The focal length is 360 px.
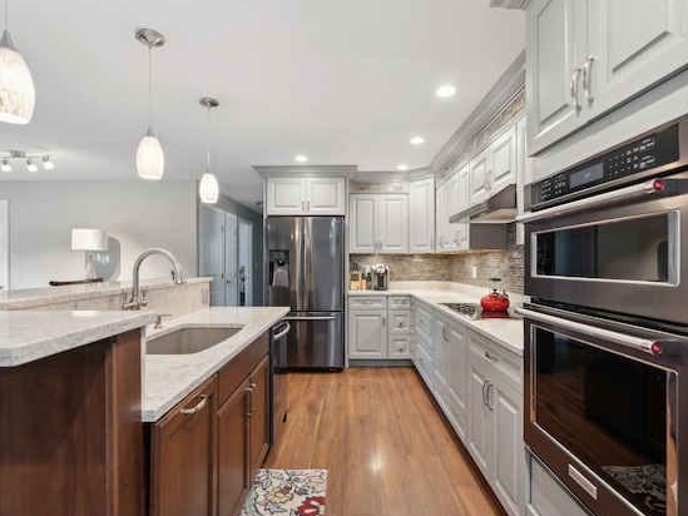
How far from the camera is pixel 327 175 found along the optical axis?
430 centimetres

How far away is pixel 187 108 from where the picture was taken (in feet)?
9.06

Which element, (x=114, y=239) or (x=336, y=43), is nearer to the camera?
(x=336, y=43)

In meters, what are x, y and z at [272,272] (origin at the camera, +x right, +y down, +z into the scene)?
(-0.83, 0.17, 4.22)

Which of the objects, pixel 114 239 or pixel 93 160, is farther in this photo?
pixel 114 239

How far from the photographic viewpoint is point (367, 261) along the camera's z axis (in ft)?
15.7

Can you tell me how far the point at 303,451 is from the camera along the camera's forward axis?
239 cm

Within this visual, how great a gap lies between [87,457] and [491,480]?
5.86ft

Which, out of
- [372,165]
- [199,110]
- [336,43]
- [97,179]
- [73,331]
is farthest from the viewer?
[97,179]

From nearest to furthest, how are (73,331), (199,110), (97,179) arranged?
(73,331), (199,110), (97,179)

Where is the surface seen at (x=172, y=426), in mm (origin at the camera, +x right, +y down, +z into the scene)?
(-464, 457, 979)

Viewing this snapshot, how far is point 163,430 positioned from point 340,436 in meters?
1.91

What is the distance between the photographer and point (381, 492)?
1.95m

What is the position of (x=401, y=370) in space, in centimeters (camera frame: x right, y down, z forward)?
(68, 131, 419)

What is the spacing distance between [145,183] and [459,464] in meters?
5.25

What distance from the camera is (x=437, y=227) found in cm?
415

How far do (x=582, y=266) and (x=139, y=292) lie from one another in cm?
198

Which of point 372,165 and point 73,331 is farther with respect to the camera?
point 372,165

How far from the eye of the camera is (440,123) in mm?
3000

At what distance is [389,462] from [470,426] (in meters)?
0.56

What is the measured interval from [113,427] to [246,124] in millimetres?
2722

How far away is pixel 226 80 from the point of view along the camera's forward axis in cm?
232

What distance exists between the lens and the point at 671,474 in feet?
2.48
